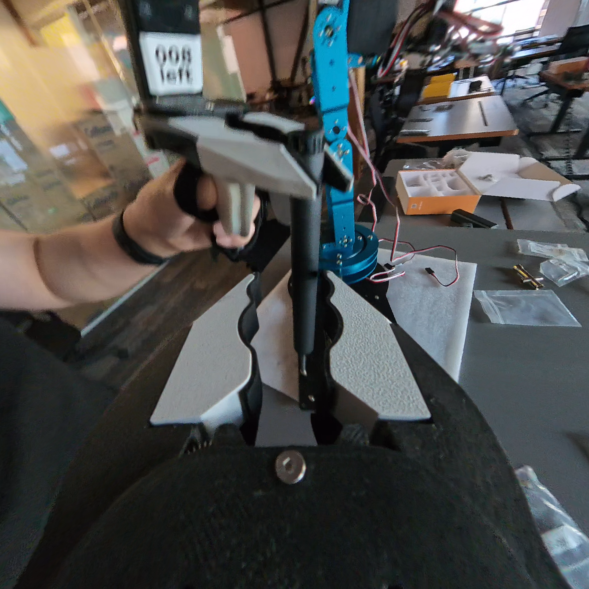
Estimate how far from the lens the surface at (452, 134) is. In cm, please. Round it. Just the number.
181
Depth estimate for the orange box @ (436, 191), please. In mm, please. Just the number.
1163
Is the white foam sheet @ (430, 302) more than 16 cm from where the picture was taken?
yes
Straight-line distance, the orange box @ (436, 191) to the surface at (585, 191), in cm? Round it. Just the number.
243
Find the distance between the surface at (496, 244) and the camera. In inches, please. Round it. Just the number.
16
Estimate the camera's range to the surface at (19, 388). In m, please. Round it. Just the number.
0.24
